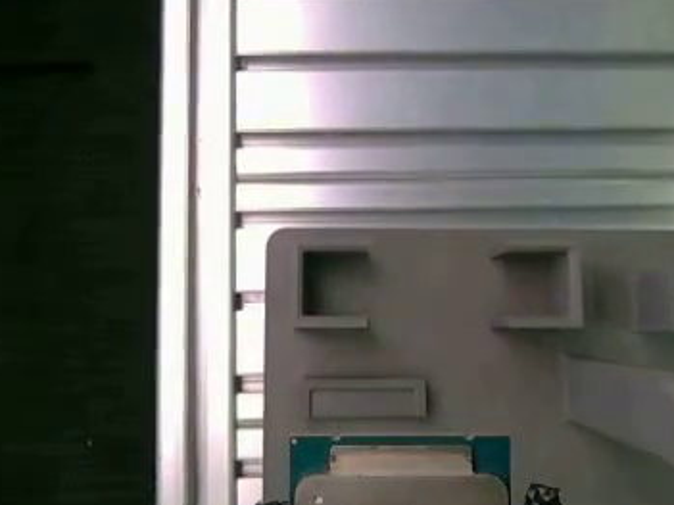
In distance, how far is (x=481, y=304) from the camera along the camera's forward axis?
36.5 centimetres

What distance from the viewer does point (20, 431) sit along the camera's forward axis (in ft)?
3.86

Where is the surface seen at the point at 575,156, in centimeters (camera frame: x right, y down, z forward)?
(12.0, -4.8, 37.9)

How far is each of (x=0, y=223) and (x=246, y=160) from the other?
955 millimetres

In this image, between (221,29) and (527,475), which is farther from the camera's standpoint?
(221,29)

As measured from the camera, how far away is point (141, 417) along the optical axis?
3.873ft

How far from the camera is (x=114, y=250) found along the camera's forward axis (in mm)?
1200

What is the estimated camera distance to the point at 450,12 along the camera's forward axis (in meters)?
0.38

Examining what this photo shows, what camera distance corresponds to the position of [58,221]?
120.3 cm

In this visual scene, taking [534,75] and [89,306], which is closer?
[534,75]

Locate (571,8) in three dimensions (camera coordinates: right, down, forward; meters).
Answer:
(0.120, -0.125, 0.385)

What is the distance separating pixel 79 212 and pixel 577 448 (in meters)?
1.00

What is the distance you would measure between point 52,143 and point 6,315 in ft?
0.92

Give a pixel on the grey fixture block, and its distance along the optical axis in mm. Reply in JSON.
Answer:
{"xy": [490, 344], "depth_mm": 363}

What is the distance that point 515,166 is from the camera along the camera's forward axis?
1.243ft

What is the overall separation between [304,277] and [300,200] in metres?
0.05

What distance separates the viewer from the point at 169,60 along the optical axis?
14.98 inches

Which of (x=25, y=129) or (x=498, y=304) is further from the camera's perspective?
(x=25, y=129)
